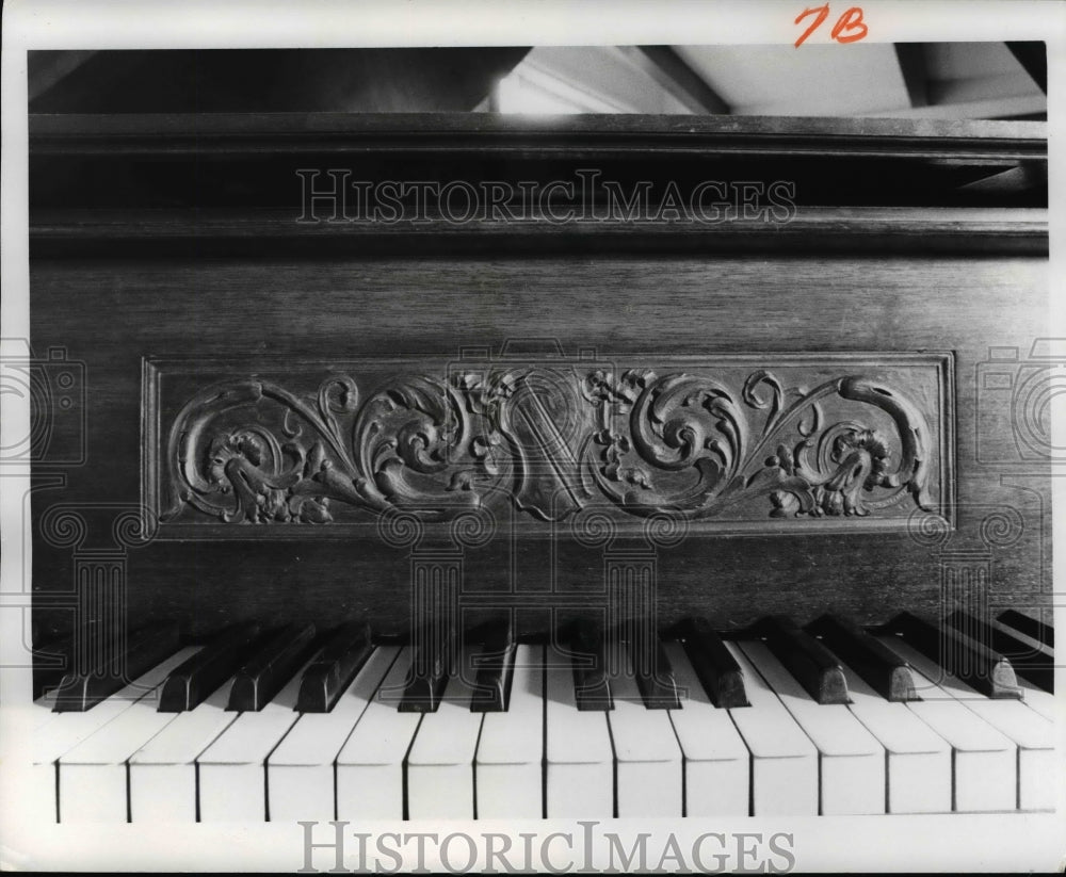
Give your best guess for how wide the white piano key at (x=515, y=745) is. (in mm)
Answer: 23
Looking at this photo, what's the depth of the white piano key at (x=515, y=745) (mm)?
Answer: 334
